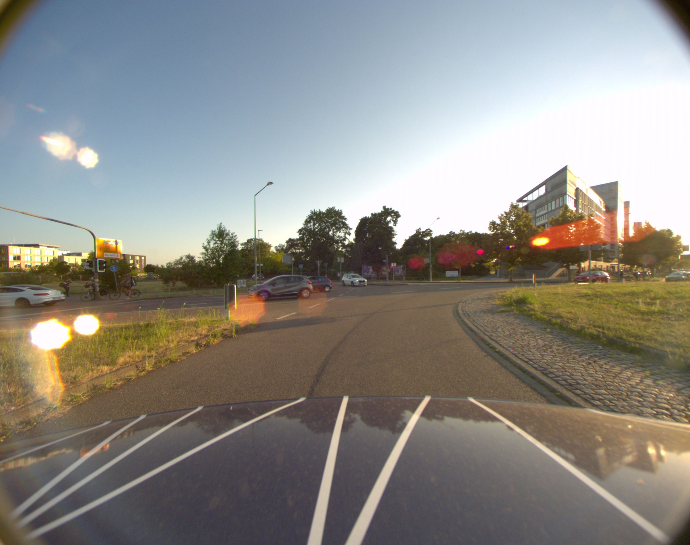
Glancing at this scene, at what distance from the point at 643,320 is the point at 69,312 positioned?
23.1 meters

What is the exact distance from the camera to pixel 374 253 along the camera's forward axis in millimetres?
54372

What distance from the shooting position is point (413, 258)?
2221 inches

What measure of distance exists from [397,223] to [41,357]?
167 ft

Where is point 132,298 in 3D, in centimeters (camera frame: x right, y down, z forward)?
(-1602, 178, 1815)

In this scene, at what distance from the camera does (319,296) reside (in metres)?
18.1

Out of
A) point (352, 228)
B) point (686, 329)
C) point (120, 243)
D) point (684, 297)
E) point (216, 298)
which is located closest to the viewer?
point (686, 329)

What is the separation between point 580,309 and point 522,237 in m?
37.6

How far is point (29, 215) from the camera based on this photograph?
14170mm

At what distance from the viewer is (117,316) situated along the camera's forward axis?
10.9m

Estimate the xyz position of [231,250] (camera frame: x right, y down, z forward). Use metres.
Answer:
(-13.91, -3.03, 29.44)

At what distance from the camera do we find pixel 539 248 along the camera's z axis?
120ft

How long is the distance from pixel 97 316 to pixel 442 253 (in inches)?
2964

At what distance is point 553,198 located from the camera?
69.3m

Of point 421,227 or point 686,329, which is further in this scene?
point 421,227

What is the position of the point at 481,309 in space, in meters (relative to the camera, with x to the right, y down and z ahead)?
(5.30, 1.36, 9.52)

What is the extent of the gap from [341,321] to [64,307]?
1946cm

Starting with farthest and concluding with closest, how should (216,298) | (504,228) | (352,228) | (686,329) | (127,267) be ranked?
(352,228) → (504,228) → (127,267) → (216,298) → (686,329)

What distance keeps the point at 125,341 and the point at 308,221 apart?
64352 millimetres

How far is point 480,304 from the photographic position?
36.0 ft

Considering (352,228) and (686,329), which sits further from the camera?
(352,228)

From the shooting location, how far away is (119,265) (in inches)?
962
